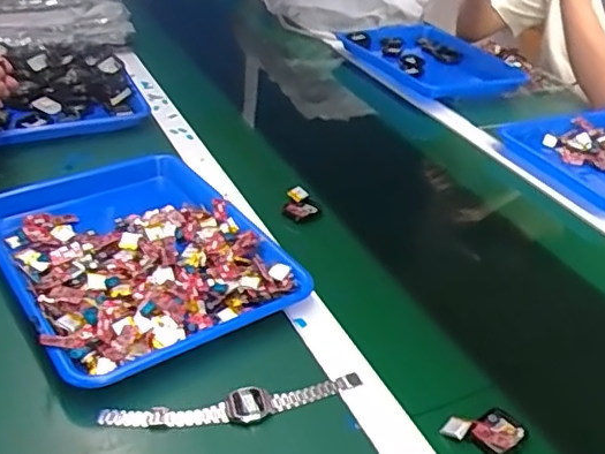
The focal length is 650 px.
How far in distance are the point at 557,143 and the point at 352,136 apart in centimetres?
86.9

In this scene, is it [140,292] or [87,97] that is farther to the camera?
[87,97]

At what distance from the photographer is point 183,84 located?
1.575 meters

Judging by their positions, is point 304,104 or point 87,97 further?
point 304,104

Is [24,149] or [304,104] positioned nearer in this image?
[24,149]

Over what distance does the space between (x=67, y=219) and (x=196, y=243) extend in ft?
0.497

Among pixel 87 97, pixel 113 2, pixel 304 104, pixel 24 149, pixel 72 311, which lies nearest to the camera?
pixel 72 311

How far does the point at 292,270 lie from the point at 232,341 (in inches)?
3.81

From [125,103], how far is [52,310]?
46.8 centimetres

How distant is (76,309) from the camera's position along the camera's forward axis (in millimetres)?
581

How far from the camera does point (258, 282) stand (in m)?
0.629

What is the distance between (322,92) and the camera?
4.687 feet

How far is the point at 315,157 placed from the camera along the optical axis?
1858 millimetres

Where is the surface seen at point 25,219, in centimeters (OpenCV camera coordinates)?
(-29.9, -0.8, 70.3)

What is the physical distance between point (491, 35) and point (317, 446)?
43.08 inches

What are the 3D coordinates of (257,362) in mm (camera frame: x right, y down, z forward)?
(-40, 120, 572)

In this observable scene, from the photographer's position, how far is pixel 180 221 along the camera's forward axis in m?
0.728

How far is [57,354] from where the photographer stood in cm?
53.8

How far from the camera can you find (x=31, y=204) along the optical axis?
75.1 cm

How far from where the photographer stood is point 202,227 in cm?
71.4

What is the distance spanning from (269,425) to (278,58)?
1.031 m

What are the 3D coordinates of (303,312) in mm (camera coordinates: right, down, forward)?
(1, 83, 623)

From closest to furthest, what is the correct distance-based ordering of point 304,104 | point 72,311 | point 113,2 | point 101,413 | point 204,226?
point 101,413 < point 72,311 < point 204,226 < point 113,2 < point 304,104
